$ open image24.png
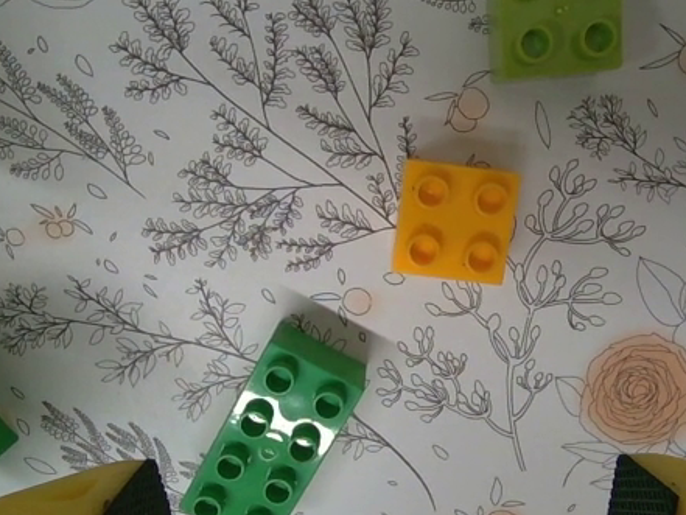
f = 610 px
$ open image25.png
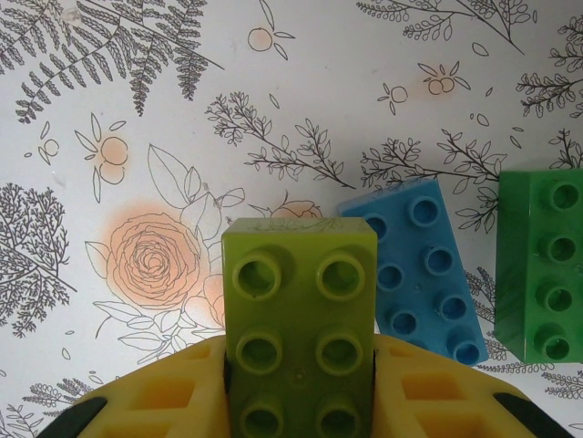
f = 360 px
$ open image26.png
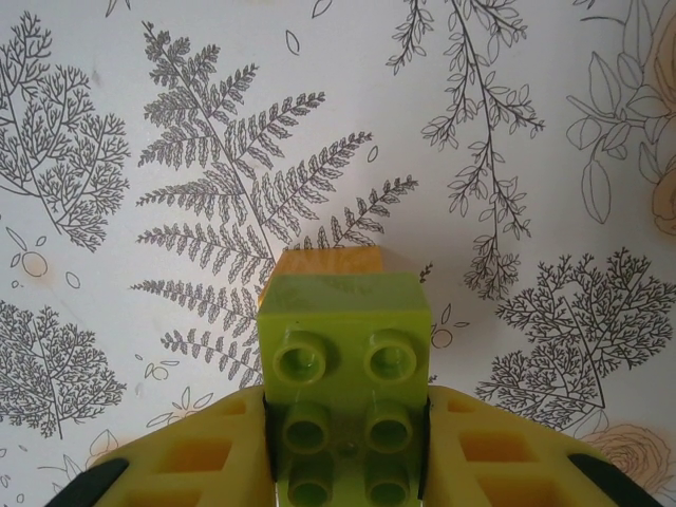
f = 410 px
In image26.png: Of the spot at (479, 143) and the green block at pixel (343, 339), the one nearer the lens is the green block at pixel (343, 339).
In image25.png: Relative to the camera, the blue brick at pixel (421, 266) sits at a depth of 11.1 centimetres.
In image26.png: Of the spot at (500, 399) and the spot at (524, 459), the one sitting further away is the spot at (500, 399).
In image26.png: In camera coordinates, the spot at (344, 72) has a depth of 11.9 centimetres.
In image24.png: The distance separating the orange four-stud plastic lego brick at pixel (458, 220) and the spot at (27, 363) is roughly 14.7 centimetres.
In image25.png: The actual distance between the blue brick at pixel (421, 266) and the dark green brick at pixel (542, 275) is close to 3.9 centimetres.
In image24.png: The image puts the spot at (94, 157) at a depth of 18.8 centimetres.
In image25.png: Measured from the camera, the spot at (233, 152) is 13.0 centimetres away.
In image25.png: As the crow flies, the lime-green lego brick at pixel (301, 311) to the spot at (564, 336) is 9.4 centimetres.
